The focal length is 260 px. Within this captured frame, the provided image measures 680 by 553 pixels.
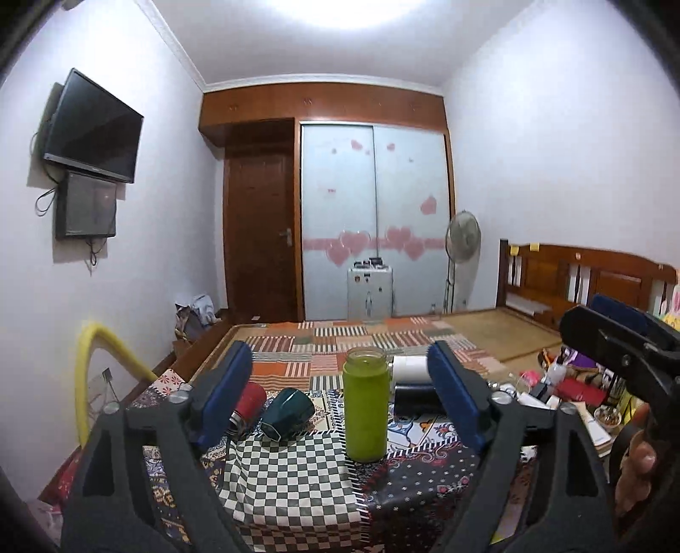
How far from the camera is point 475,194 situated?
2.041 metres

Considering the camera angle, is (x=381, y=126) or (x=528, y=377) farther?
(x=381, y=126)

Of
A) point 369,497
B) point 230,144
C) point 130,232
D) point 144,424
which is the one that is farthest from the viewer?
point 230,144

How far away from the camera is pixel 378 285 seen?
2069mm

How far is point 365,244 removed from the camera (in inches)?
95.63

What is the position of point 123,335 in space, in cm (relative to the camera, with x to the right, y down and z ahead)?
(-125.6, 35.7, 109.5)

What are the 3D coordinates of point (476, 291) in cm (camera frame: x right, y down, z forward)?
(123.4, 15.8, 215.2)

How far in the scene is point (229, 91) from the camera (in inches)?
79.79

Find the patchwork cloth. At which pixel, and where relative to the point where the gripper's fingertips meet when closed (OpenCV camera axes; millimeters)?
(293, 481), offset (-67, 258, 149)

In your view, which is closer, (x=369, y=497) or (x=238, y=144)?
(x=369, y=497)

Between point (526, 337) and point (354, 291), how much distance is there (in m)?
1.339

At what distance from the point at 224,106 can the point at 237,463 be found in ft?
9.295

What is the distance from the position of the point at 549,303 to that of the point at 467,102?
1896 mm

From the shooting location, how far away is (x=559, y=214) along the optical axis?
3.647ft

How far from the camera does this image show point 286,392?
1.382 ft

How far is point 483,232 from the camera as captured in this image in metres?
1.985

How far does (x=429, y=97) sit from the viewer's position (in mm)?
2252

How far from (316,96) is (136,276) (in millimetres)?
2232
